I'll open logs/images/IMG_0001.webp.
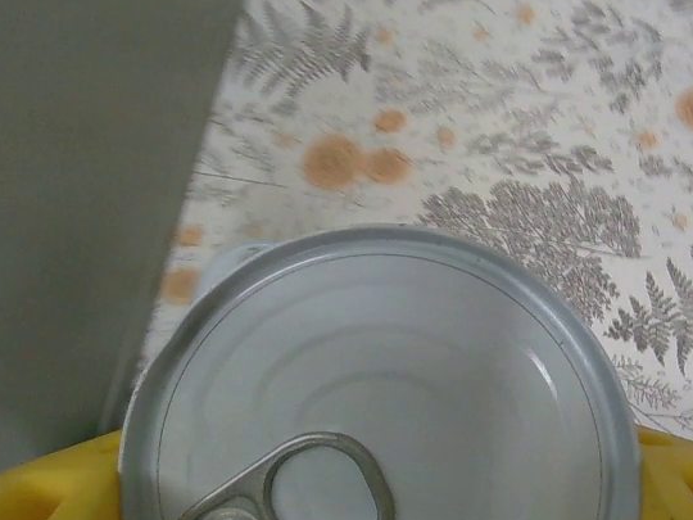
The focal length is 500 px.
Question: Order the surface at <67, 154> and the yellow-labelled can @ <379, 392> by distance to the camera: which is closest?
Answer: The yellow-labelled can @ <379, 392>

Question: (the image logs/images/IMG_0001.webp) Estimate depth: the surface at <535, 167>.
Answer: 362 mm

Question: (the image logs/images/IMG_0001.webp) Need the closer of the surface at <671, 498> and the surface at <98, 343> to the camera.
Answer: The surface at <671, 498>

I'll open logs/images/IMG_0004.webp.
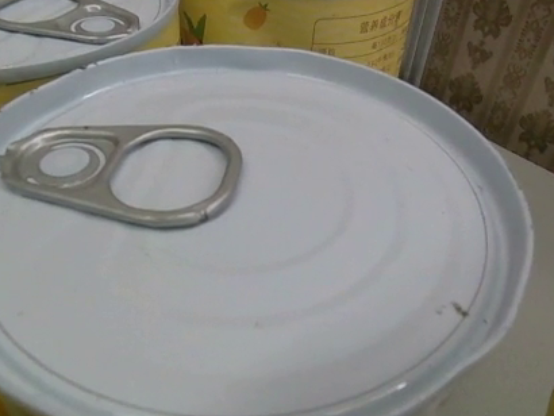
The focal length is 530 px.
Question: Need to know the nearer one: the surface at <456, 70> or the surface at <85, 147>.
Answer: The surface at <85, 147>

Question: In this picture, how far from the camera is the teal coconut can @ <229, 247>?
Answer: 62 mm

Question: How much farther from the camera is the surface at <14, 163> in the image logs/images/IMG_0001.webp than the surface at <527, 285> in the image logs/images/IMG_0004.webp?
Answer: 90 mm

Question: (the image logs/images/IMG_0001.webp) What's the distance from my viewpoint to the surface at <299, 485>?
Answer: 74 mm

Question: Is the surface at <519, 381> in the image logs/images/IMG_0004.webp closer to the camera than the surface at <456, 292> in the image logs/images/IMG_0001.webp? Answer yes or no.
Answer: No

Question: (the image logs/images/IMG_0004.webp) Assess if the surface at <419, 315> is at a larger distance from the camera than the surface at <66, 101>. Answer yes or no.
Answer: No

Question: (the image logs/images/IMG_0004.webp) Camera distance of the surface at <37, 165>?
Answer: 71 mm

